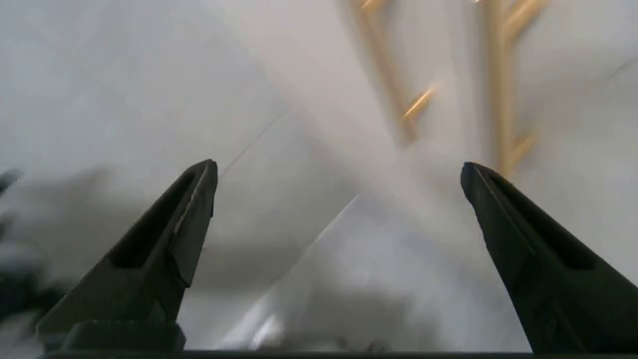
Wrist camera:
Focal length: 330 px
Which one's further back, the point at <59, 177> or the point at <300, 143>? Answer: The point at <300, 143>
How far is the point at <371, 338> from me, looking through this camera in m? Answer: 0.758m
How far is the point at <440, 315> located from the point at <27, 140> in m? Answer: 0.793m
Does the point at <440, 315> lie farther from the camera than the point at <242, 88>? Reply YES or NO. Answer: YES
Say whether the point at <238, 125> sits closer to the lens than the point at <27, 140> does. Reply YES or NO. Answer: NO
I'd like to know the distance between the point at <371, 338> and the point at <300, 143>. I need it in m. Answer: 0.477m
